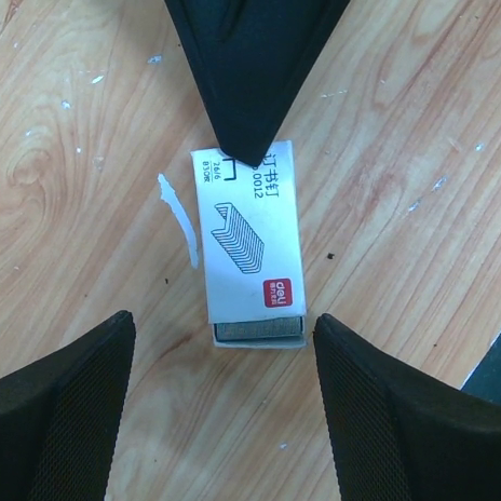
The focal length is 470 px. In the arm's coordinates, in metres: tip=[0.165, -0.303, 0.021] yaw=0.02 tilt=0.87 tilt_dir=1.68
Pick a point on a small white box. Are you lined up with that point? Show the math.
Small white box: pixel (246, 194)
Spot straight below the gripper: (223, 321)
Error right in the image ≈ 0.007 m
Error up in the image ≈ 0.041 m
Image right, in the arm's axes = (cos(yaw), sin(yaw)) = (cos(0.02), sin(0.02)) = (1.000, 0.020)
Image up, in the arm's axes = (-sin(yaw), cos(yaw)) = (-0.020, 1.000)
Move = error right · image right + error up · image up = 0.007 · (1.000, 0.020) + 0.041 · (-0.020, 1.000) = (0.006, 0.041) m
Goal = tip + move = (0.165, -0.303) + (0.006, 0.041) = (0.171, -0.262) m
Distance to move = √(0.006² + 0.041²) = 0.041 m
Lined up (within 0.02 m)? 0.041 ≥ 0.02, so no
